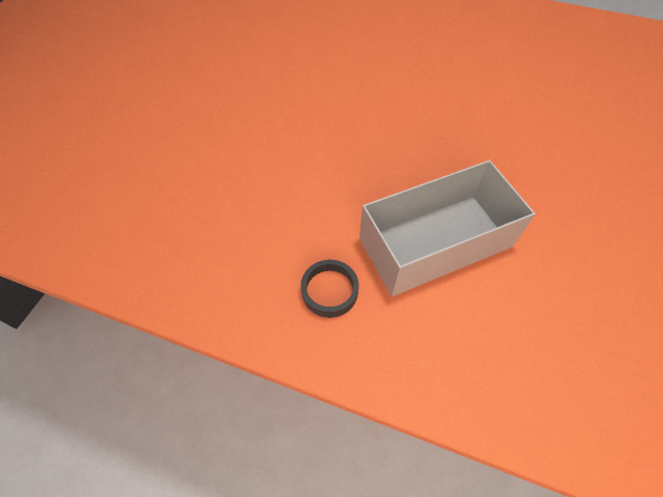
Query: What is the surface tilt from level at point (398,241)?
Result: 0 deg
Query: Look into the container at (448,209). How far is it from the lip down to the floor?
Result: 95 mm
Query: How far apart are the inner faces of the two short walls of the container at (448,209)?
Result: 233 mm
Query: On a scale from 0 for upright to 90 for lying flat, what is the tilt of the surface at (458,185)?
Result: 0 deg
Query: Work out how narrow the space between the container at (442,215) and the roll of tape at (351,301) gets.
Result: 42 mm
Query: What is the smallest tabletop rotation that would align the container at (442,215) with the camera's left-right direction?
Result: 24 deg
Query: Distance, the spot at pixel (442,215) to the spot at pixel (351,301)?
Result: 250 mm
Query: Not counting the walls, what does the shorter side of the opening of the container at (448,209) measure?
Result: 117 mm
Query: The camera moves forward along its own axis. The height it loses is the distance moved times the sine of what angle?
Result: 59 deg
